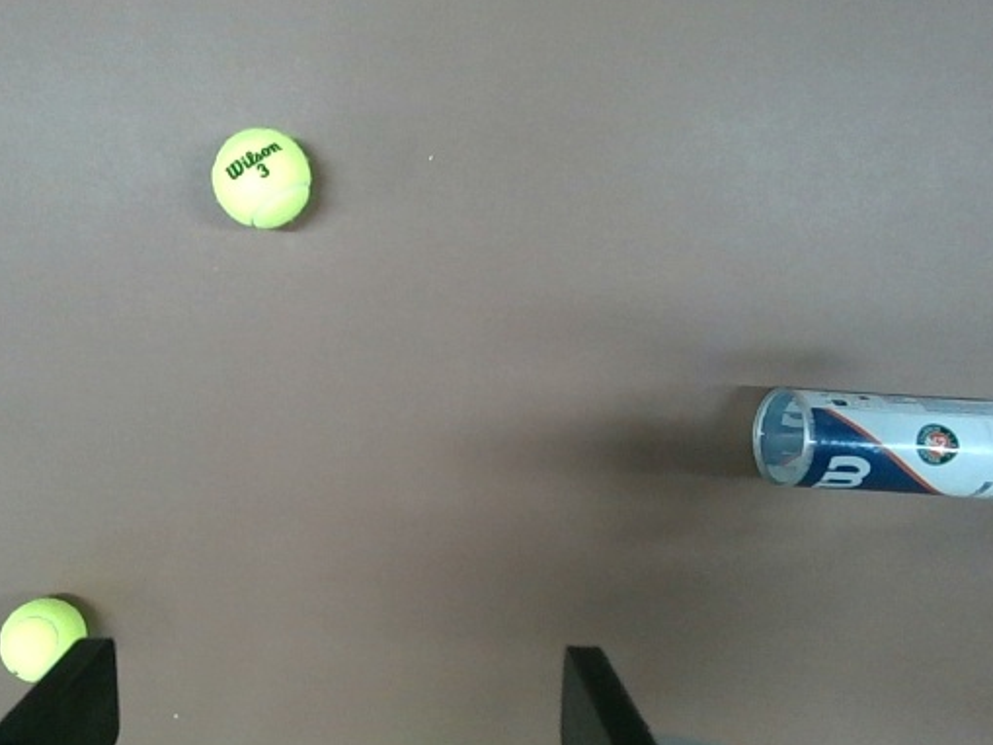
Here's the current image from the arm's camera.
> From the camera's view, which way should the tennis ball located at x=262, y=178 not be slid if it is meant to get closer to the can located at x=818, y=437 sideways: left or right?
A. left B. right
A. left
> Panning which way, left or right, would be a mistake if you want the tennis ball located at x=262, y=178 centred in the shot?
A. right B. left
A. right
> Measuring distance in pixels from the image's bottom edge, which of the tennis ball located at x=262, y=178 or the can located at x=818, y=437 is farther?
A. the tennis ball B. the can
A. the tennis ball
